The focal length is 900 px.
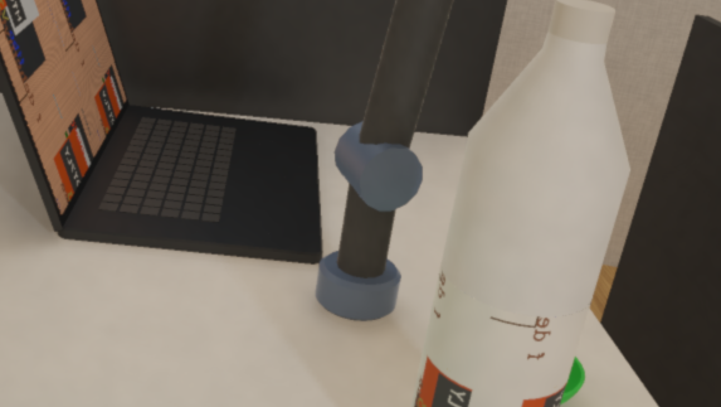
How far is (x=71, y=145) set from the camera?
86.0 centimetres

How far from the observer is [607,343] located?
2.532ft

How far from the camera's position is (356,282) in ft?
2.401

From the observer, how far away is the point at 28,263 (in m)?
0.751

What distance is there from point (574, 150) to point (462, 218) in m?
0.072

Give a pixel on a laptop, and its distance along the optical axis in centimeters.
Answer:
[125, 146], 98.5 centimeters

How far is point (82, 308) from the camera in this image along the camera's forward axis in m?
0.702

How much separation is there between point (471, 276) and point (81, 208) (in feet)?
1.558

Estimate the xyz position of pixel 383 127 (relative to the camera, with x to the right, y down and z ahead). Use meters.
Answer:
(0.017, -0.058, 0.691)

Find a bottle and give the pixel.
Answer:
(519, 265)

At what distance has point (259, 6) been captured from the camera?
1.117 m

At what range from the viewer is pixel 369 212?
28.24 inches

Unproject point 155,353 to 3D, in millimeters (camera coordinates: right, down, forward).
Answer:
(-152, 111, 660)

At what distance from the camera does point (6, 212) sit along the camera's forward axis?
0.830 metres
